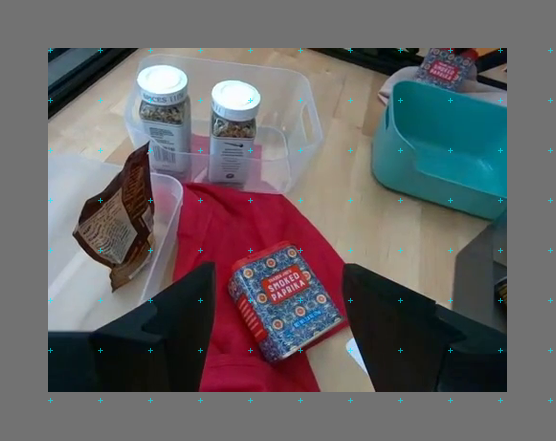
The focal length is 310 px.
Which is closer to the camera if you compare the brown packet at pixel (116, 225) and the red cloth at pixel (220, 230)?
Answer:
The brown packet
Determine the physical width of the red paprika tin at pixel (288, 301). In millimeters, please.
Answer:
69 mm
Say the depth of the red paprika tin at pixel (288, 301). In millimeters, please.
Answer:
242 mm
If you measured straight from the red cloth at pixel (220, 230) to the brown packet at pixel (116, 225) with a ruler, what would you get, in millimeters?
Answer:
98 mm
